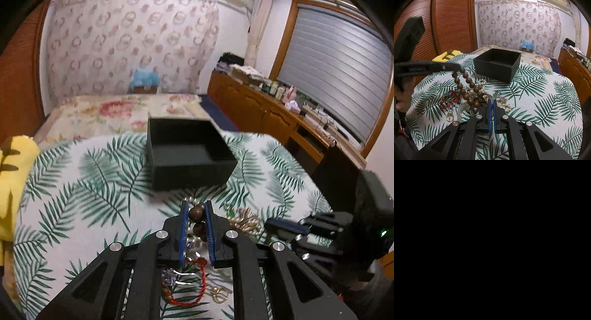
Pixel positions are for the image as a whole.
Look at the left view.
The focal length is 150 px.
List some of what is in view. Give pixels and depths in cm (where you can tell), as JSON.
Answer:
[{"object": "bed", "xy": [118, 110], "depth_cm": 92.7}, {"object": "brown wooden bead string", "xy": [195, 213]}, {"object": "wooden sideboard", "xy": [270, 110], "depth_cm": 130.1}]

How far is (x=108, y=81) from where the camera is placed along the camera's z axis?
146.4 centimetres

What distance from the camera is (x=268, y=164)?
0.35 meters

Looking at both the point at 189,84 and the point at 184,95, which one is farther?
the point at 189,84

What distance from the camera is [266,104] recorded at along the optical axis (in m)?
1.33

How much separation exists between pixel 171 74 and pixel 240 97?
0.99 metres

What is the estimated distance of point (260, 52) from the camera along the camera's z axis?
1.55 meters

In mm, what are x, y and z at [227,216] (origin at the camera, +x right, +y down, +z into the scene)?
(46, 74, 219)

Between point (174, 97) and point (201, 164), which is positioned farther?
point (174, 97)

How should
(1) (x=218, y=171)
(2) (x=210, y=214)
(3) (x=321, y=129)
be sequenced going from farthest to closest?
1. (3) (x=321, y=129)
2. (1) (x=218, y=171)
3. (2) (x=210, y=214)

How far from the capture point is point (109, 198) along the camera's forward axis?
0.631 ft

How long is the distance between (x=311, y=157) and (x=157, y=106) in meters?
1.34

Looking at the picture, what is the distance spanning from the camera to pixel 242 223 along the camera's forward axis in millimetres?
211

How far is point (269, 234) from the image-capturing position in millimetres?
209

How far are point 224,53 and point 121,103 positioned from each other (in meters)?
1.71

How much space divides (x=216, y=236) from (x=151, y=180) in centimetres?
15.5

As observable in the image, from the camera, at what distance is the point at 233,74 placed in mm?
1643

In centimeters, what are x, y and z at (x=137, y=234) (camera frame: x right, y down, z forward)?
(-7.5, 8.5, 16.9)
